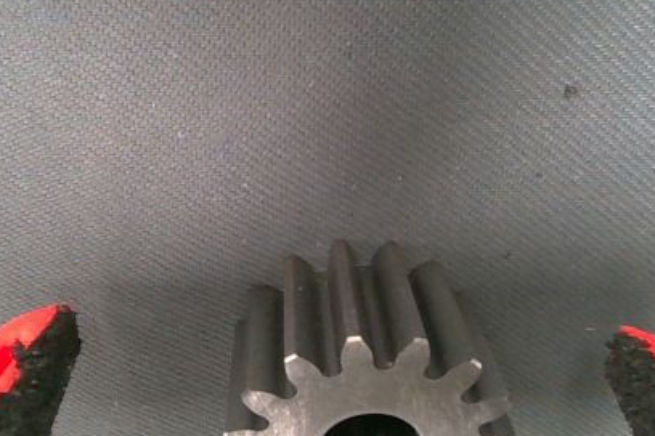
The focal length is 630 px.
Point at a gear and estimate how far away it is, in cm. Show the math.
Location: (366, 407)
Endpoints: (229, 413), (496, 369)
Span in pixels = √((496 − 229)² + (413 − 369)²) = 271 px
Actual span ≈ 3.8 cm
Distance from the camera = focal length × actual span / span in pixels = 630 × 3.8 / 271 = 8.8 cm
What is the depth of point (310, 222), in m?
0.097
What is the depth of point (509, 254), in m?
0.100
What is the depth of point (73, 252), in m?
0.099
